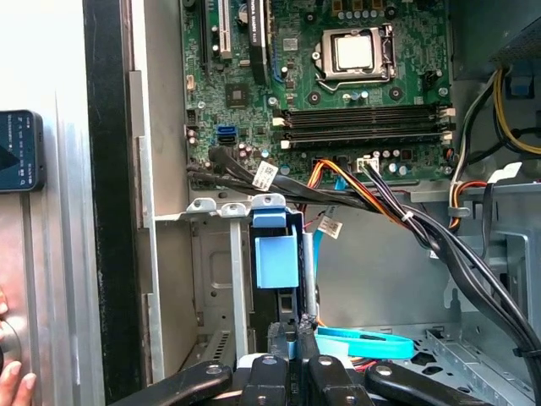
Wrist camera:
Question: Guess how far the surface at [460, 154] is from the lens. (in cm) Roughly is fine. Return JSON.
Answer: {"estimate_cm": 30}

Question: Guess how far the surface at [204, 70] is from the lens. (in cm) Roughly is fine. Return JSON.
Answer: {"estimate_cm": 31}

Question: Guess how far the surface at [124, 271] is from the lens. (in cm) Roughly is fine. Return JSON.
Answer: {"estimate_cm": 15}

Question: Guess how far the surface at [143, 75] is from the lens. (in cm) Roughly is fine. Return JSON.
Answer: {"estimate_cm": 16}

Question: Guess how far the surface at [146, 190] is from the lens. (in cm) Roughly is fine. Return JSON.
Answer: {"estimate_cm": 16}

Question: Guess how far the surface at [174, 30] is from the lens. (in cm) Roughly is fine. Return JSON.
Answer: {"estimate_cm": 29}

